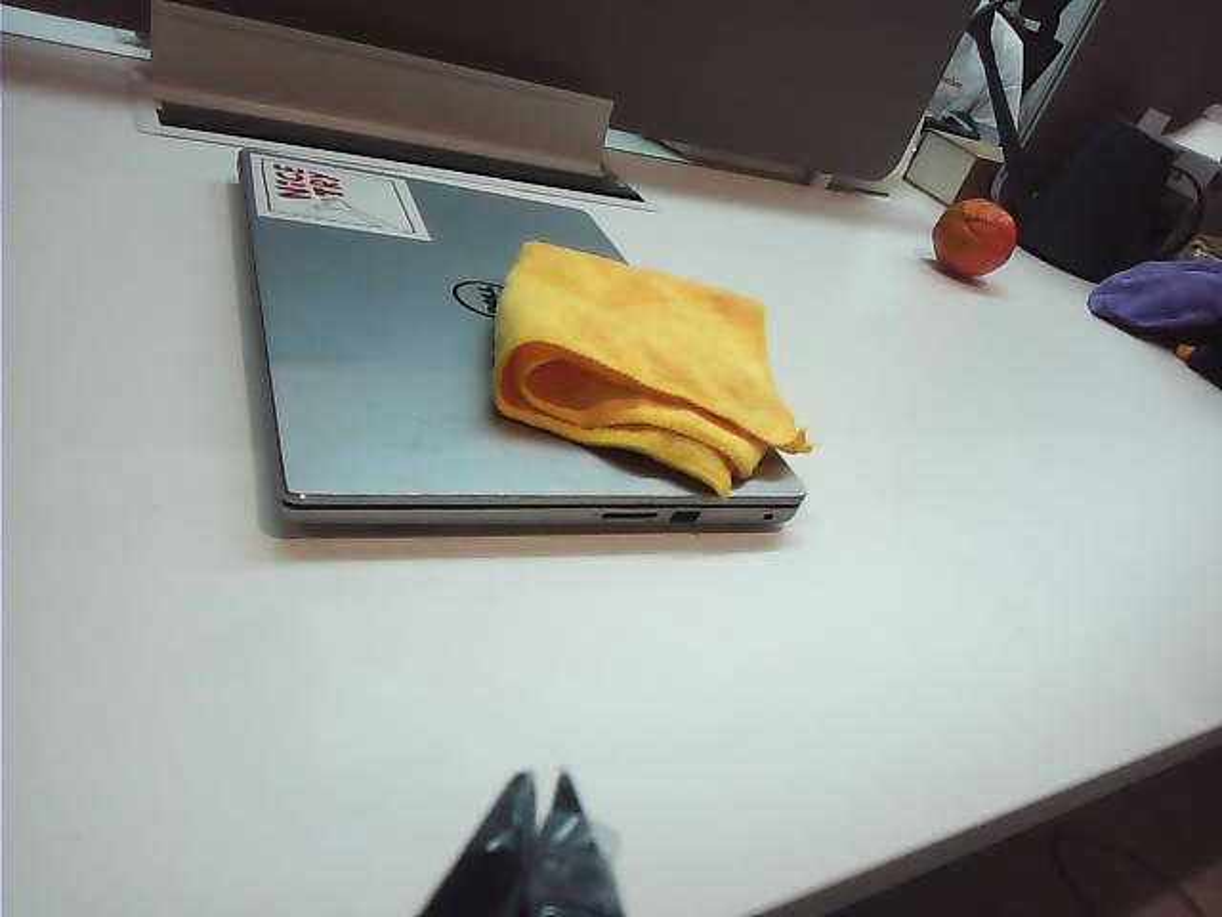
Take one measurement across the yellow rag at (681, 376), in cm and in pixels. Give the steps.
Actual size: about 15.1 cm
Edge pixels: (499, 309), (793, 418)
Size in the image = sqrt((793 - 499)^2 + (418 - 309)^2) = 314 px
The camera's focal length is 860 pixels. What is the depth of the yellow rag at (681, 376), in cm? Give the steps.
Depth = focal length * actual size / size in the image = 860 * 15.1 / 314 = 41.4 cm
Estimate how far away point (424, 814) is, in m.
0.237
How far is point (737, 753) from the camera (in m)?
0.289
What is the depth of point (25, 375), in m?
0.329
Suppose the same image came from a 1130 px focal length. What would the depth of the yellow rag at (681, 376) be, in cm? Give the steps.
Depth = focal length * actual size / size in the image = 1130 * 15.1 / 314 = 54.3 cm
